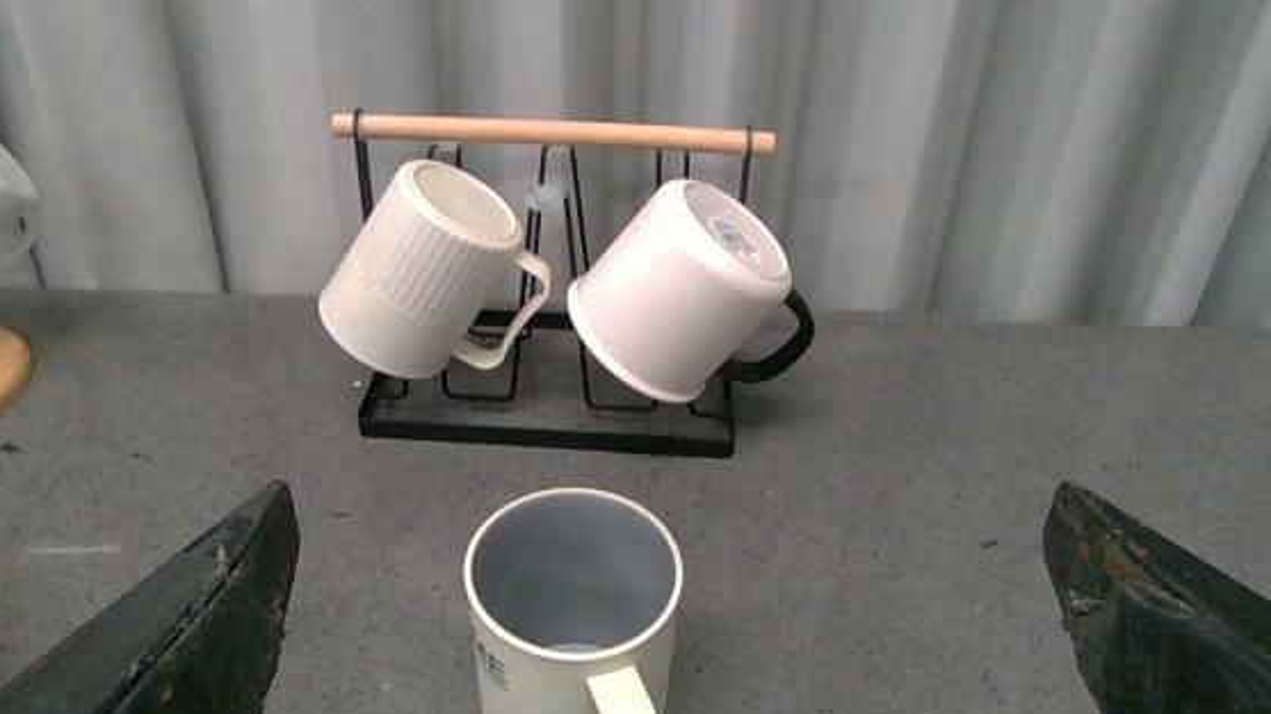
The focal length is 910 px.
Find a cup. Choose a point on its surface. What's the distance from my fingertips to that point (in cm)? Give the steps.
Where the fingertips would meet: pixel (649, 504), depth ≈ 10.0 cm
Cup: pixel (573, 573), depth ≈ 39.9 cm
Forward = object depth - fingertip depth = 39.9 - 10.0 = 29.9 cm
Right of the fingertips ≈ -1.0 cm
Down from the fingertips ≈ 9.8 cm
Straight-line distance = √(forward² + right² + down²) = √(29.9² + (-1.0)² + 9.8²) = 31.5 cm
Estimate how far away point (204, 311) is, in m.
0.673
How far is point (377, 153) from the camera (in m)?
0.544
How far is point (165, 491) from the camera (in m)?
0.509
